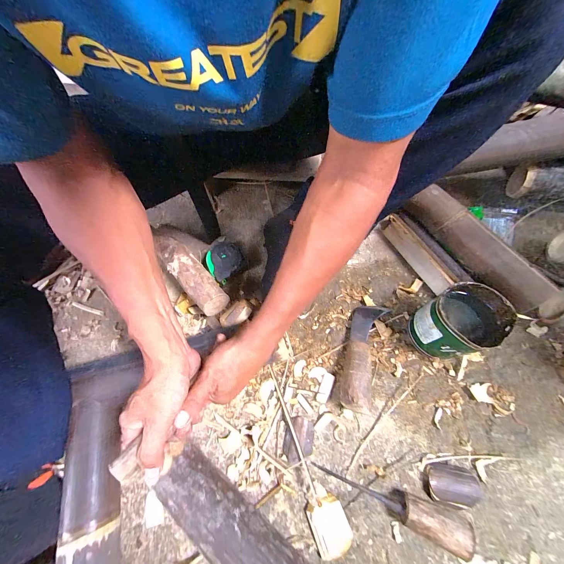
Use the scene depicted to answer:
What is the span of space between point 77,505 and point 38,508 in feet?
0.225

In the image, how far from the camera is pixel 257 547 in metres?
0.292

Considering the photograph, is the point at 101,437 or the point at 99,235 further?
the point at 101,437

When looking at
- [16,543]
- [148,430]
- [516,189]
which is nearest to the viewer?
[148,430]

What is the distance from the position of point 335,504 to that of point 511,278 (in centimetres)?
47.0

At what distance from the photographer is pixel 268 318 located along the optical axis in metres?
0.289

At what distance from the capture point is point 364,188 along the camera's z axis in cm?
23.4

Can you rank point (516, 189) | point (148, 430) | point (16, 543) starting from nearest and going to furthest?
point (148, 430) < point (16, 543) < point (516, 189)

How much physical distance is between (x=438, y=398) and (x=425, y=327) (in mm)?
122

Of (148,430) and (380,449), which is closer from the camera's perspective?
(148,430)

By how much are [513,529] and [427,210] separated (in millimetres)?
521

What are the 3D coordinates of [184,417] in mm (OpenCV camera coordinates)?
(-113, 157, 281)

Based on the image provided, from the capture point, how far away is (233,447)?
394 mm

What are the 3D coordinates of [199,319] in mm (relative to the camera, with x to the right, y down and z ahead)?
(-165, 75, 484)

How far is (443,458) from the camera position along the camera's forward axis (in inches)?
14.74

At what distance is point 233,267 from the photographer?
19.56 inches

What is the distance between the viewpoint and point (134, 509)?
36.7 centimetres

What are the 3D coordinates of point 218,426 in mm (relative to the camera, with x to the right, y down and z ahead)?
(-107, 243, 407)

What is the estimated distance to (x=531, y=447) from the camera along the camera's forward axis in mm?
368

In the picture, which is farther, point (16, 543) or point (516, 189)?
point (516, 189)

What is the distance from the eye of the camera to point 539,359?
427 mm

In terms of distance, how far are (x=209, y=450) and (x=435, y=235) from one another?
0.585m

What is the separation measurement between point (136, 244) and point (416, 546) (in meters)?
0.543
